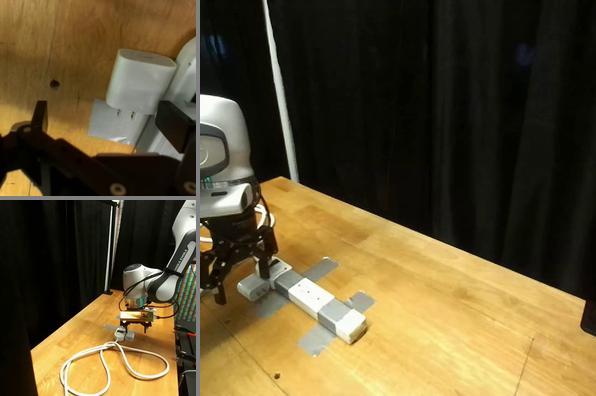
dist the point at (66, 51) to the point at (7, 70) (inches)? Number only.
2.4
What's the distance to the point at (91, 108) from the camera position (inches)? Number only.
8.0
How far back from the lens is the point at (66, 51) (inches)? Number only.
6.9
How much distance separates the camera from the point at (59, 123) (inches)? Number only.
8.4
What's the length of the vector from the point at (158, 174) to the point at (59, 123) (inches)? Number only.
5.7
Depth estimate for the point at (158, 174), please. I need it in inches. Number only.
3.4
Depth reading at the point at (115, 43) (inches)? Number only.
6.7
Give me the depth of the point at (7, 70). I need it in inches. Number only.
7.2
